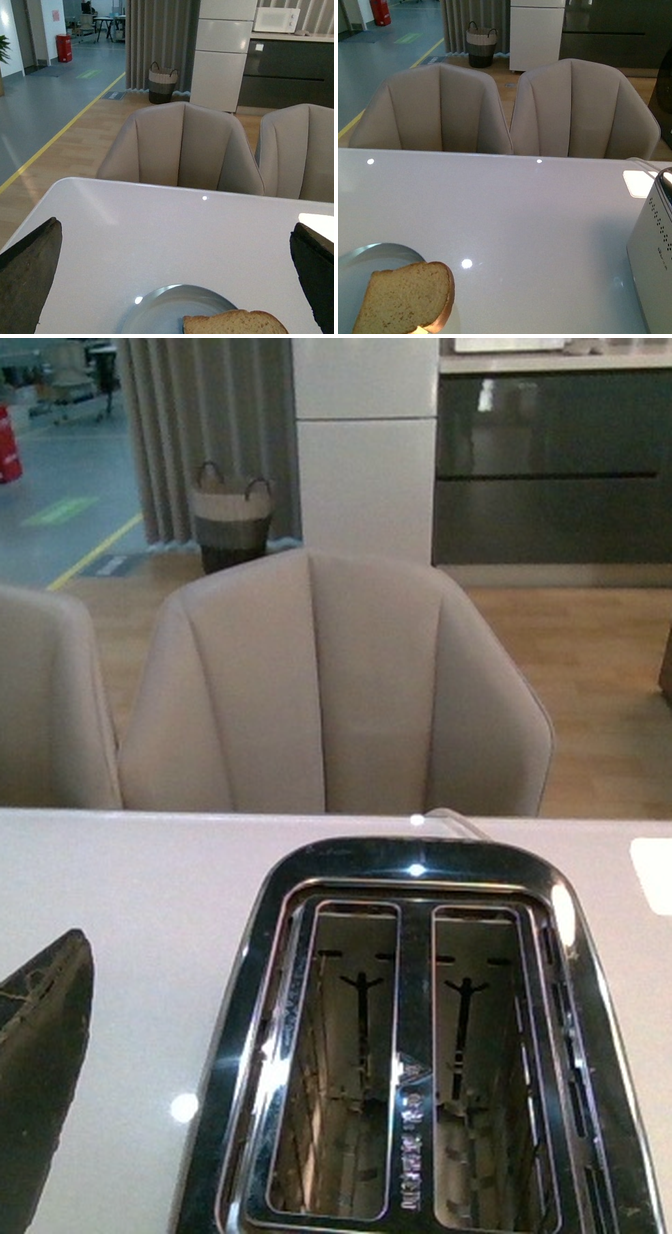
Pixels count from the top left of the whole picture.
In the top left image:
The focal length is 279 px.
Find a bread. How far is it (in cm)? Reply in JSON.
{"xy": [236, 324], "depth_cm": 38.3}
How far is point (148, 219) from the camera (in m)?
0.65
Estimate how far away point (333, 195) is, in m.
0.85
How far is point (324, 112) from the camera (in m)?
0.81
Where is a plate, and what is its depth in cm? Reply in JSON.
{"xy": [160, 309], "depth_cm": 43.5}
